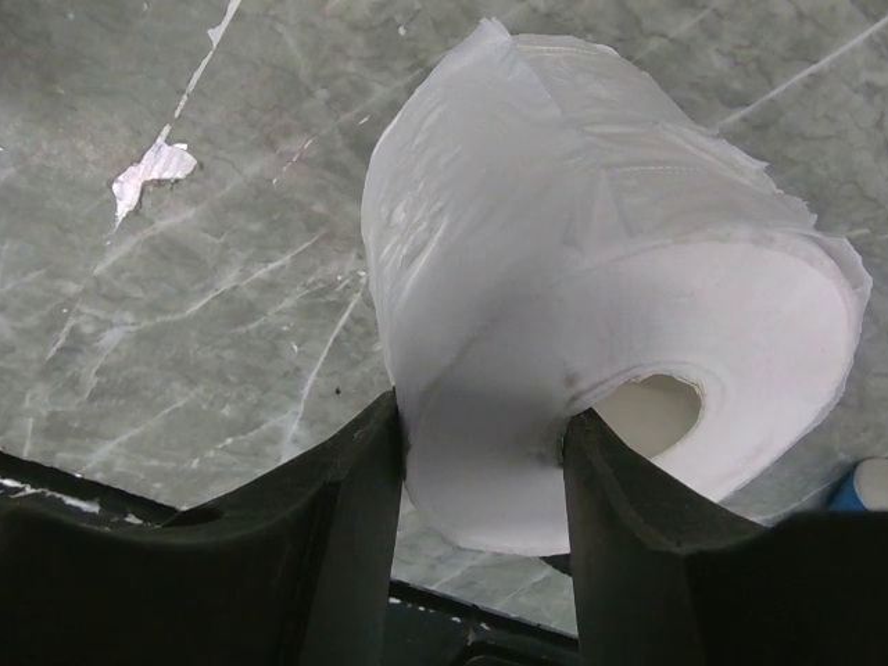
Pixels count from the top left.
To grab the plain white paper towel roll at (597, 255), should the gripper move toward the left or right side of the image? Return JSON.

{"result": "right"}

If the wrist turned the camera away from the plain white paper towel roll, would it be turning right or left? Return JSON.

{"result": "left"}

